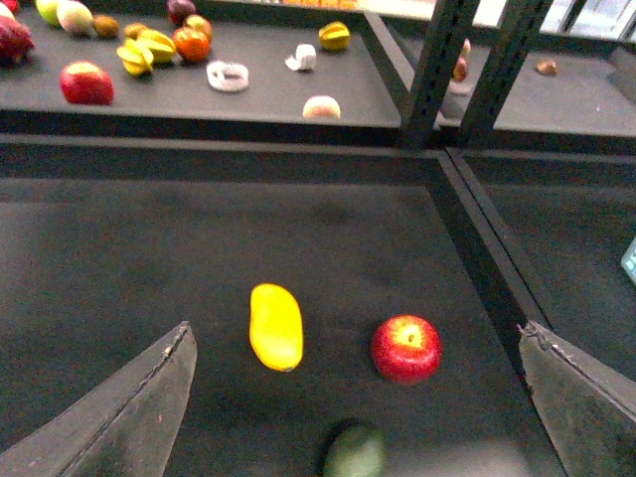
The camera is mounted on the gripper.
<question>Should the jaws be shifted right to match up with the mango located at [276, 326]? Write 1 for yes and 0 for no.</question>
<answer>0</answer>
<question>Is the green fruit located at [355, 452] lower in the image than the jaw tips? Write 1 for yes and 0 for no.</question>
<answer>1.</answer>
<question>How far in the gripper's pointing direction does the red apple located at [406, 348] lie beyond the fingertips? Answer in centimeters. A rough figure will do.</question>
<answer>About 25 centimeters.</answer>
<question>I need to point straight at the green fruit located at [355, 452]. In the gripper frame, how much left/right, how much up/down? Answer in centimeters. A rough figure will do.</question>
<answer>You'd move 3 centimeters to the right and 30 centimeters down.</answer>
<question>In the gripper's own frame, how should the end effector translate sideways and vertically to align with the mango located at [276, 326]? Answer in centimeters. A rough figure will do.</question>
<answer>The in-plane displacement from the gripper axis to the mango located at [276, 326] amounts to 6 centimeters to the left and 24 centimeters down.</answer>
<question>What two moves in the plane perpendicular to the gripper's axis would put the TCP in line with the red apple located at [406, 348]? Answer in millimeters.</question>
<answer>In gripper coordinates, pointing the fingers straight at the red apple located at [406, 348] calls for a shift of 91 millimeters to the right and 255 millimeters down.</answer>
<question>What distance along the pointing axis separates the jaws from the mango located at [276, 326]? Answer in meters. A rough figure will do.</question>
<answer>About 0.27 meters, forward only.</answer>
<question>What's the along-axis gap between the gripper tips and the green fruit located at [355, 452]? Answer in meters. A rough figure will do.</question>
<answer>Approximately 0.15 meters.</answer>
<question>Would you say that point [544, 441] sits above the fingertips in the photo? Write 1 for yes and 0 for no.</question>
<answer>0.</answer>
